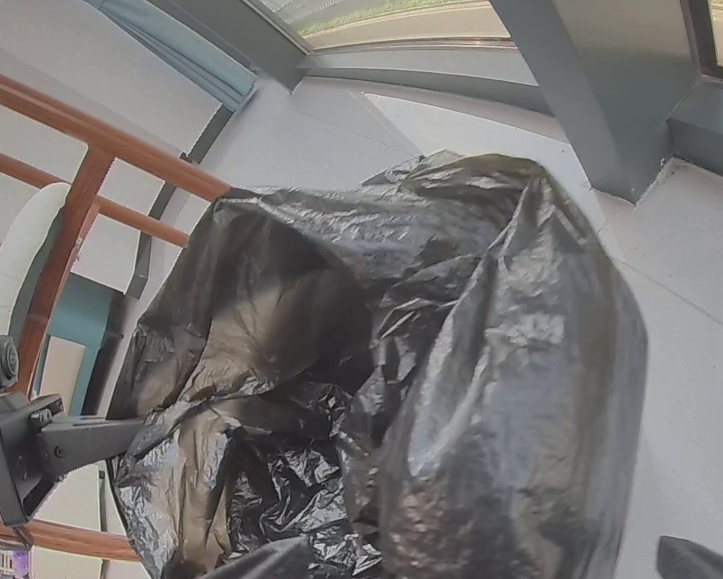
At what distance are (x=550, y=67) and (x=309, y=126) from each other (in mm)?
972

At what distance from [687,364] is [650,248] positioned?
0.122 meters

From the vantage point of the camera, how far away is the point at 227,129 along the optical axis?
86.83 inches

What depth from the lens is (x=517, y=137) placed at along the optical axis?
0.494 m

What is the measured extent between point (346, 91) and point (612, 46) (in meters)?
0.933

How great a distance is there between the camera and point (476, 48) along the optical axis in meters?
0.578

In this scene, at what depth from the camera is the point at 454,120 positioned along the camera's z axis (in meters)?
0.620

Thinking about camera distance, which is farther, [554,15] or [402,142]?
[402,142]

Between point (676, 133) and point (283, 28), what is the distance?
57.72 inches

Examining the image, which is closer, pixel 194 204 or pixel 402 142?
pixel 402 142

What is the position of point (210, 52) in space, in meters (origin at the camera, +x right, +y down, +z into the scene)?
(-0.817, -1.187, 1.872)

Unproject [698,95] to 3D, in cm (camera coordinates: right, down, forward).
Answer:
(30.0, -20.6, 26.3)

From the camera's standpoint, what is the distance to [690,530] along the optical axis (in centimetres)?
17.9

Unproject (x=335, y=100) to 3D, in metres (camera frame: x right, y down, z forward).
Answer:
(-0.092, -0.526, 1.082)

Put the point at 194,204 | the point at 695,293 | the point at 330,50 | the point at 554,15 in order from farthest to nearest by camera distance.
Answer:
the point at 194,204 > the point at 330,50 > the point at 695,293 > the point at 554,15

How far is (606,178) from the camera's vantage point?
331mm

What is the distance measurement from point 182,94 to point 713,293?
8.379 ft

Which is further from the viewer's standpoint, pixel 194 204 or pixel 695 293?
pixel 194 204

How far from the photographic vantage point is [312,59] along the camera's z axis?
1335 mm

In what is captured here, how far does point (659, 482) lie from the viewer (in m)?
0.213

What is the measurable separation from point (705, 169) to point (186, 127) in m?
2.526

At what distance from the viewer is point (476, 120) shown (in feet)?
1.895

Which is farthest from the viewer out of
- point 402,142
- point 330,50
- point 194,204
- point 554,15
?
point 194,204
